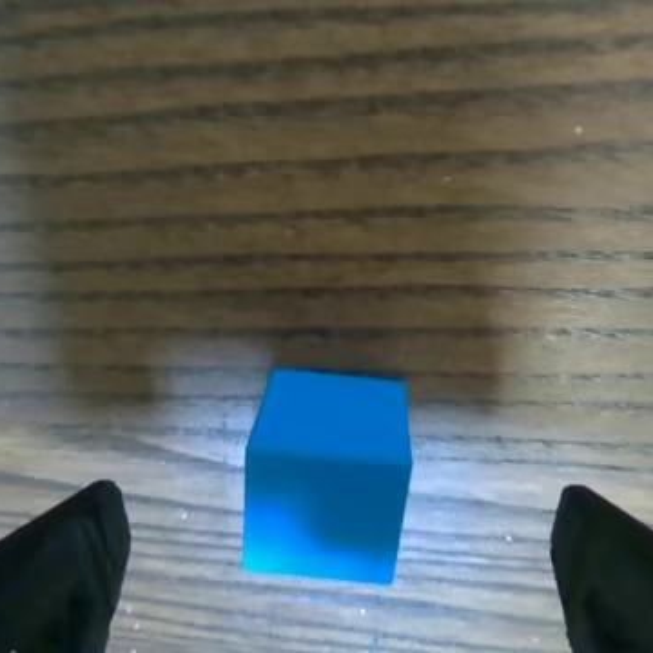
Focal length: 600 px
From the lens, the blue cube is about 9.3 centimetres away.
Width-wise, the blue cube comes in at 2.6 centimetres.
